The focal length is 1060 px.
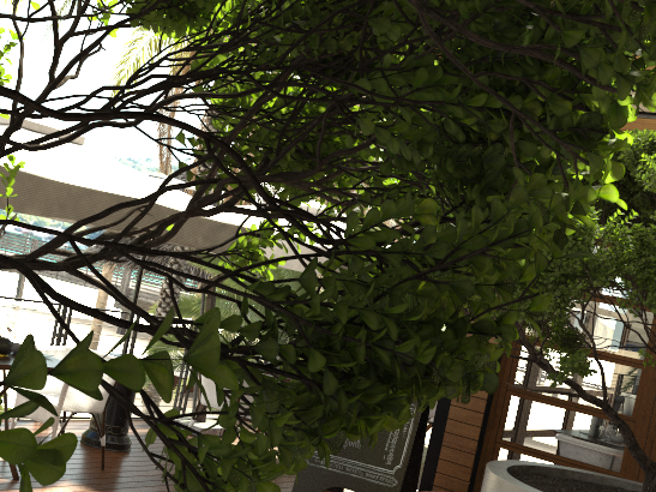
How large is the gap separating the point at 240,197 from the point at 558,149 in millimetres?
610

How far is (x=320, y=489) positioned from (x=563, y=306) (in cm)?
366

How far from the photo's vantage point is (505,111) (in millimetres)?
1204

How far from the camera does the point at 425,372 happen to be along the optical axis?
0.94 meters

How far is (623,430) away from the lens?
17.6ft

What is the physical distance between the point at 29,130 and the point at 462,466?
15.3ft

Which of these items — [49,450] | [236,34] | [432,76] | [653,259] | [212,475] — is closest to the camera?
[49,450]

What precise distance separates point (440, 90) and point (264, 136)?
26.1 inches

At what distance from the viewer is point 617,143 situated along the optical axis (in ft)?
3.49

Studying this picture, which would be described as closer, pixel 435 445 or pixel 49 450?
pixel 49 450

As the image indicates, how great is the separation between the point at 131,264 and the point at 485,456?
17257 millimetres

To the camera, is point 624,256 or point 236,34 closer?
point 236,34

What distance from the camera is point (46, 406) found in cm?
46

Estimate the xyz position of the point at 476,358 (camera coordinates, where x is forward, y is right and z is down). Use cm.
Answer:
(89, 12, 9)

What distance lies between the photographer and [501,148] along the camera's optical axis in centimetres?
120

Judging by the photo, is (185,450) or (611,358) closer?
(185,450)

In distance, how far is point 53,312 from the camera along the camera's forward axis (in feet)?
2.94

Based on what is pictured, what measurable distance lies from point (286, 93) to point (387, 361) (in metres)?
1.13

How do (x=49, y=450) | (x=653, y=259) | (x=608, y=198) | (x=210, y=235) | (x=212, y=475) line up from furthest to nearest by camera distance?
(x=210, y=235) → (x=653, y=259) → (x=608, y=198) → (x=212, y=475) → (x=49, y=450)

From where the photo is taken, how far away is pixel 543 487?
18.0ft

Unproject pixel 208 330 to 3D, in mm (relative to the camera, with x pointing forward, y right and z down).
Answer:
(472, -54, 38)

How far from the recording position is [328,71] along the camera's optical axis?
6.13 feet

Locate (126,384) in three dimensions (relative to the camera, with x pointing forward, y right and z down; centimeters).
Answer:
(46, -9, 6)
